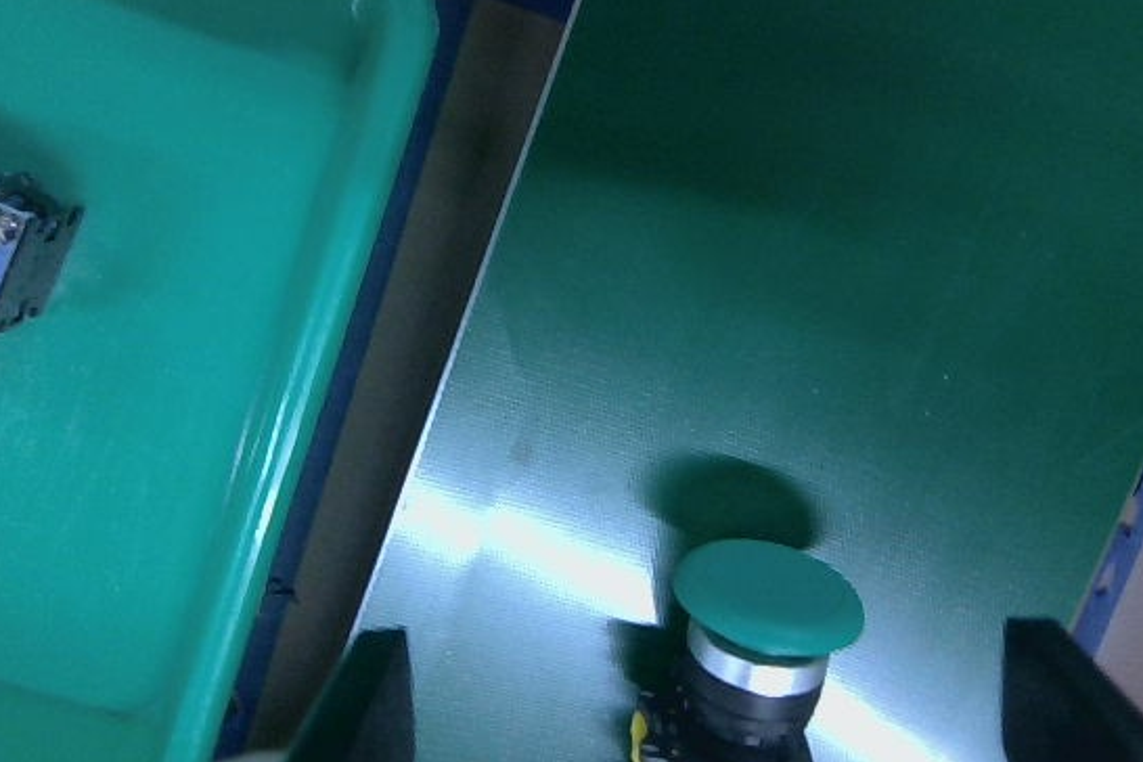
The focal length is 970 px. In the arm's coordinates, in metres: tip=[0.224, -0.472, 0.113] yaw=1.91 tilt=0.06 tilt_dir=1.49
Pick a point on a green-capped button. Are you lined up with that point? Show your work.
Green-capped button: pixel (765, 597)
Spot straight below the gripper: (673, 541)
Offset right in the image: about 0.018 m
Offset up in the image: about -0.007 m
Image right, in the arm's axes = (cos(yaw), sin(yaw)) = (cos(1.91), sin(1.91)) = (-0.333, 0.943)
Image up, in the arm's axes = (-sin(yaw), cos(yaw)) = (-0.943, -0.333)
Move = offset right * image right + offset up * image up = 0.018 * (-0.333, 0.943) + (-0.007) * (-0.943, -0.333) = (0.001, 0.019) m
Goal = tip + move = (0.224, -0.472) + (0.001, 0.019) = (0.225, -0.453) m
Length of the move = sqrt(0.001^2 + 0.019^2) = 0.019 m
Lined up (within 0.02 m)? 0.019 < 0.02, so yes
